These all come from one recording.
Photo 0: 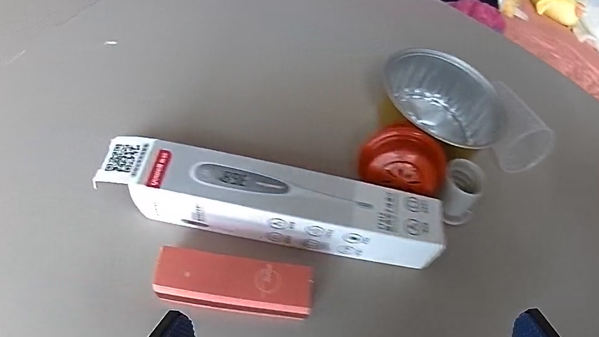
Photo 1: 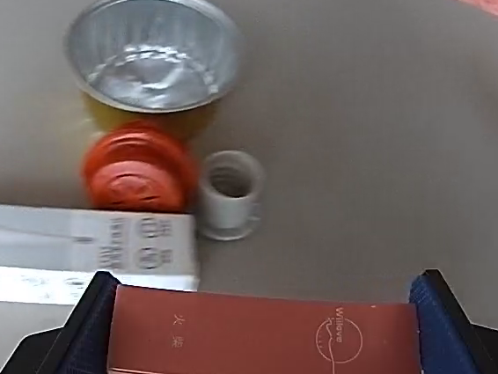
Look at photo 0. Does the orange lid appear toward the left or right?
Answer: right
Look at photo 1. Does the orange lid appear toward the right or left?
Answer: left
